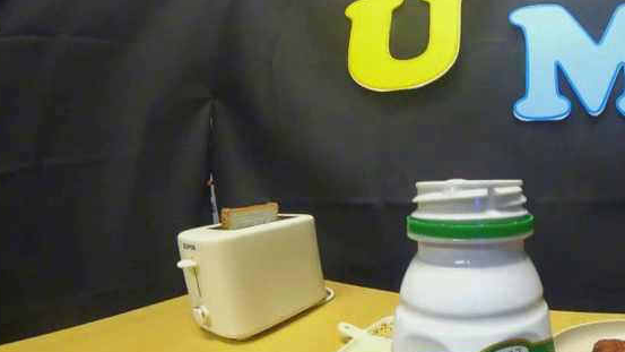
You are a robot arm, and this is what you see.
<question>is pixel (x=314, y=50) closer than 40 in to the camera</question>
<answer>yes</answer>
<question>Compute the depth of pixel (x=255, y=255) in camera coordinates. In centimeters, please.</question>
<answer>49.3 cm</answer>
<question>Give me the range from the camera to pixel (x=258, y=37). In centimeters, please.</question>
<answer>97.2 cm</answer>
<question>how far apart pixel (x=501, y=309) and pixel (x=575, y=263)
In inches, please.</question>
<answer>22.8 in</answer>
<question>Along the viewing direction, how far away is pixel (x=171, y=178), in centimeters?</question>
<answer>92.5 cm</answer>
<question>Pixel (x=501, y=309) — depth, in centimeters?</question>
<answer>8.0 cm</answer>
